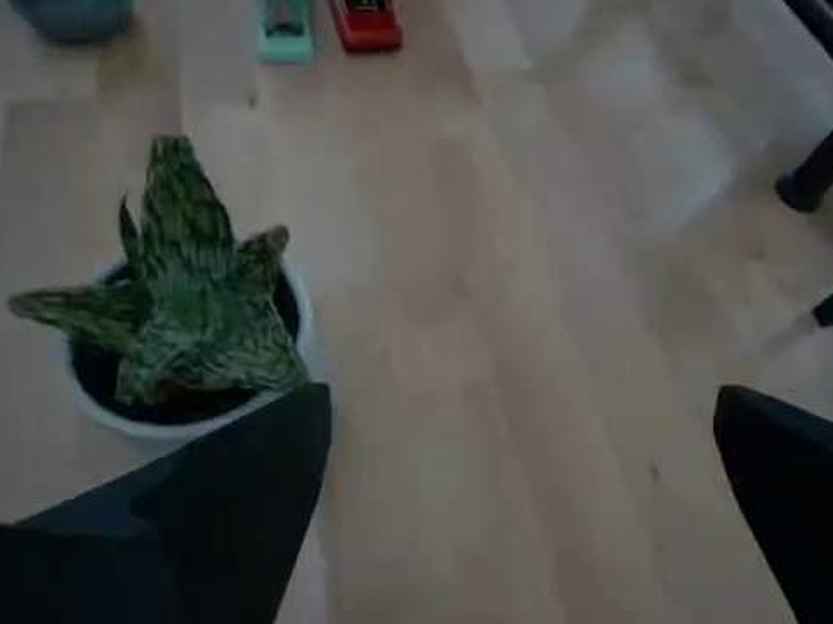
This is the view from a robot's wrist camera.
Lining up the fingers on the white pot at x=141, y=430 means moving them 10.3cm to the left and 3.2cm down.
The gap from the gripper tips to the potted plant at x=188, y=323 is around 10.0cm.
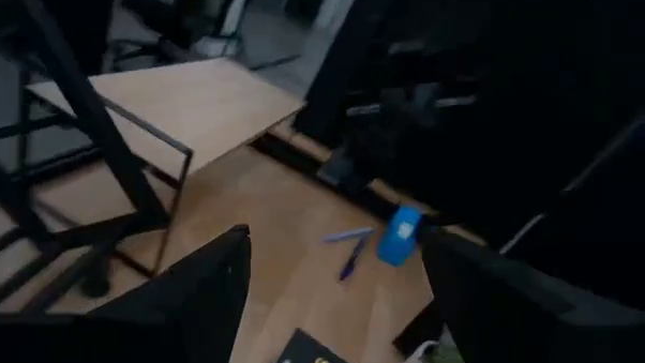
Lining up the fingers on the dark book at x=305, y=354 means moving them 0.9cm to the left and 26.6cm down.
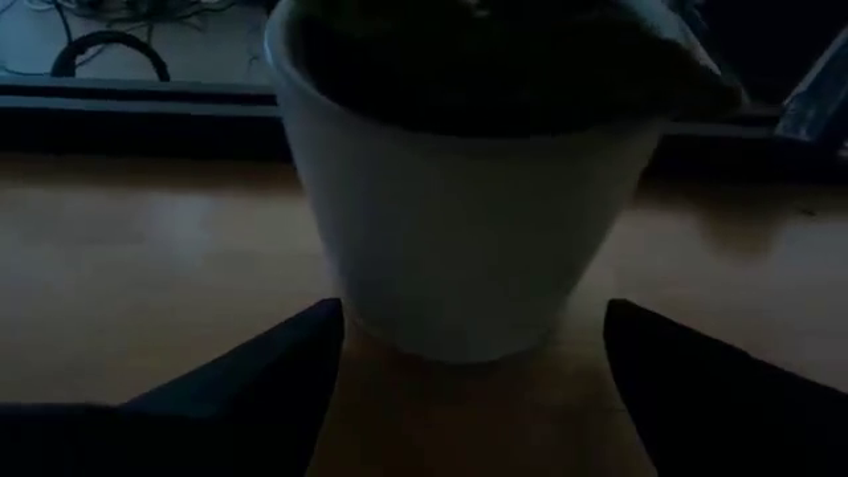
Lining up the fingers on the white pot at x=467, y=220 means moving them 0.4cm to the left and 3.3cm up.
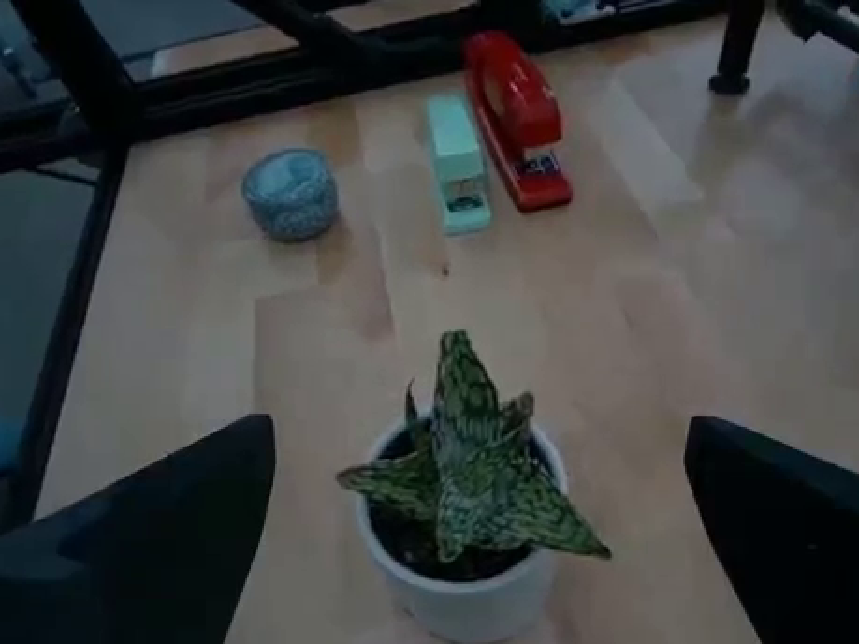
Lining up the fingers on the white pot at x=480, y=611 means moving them 1.0cm to the right and 10.7cm down.
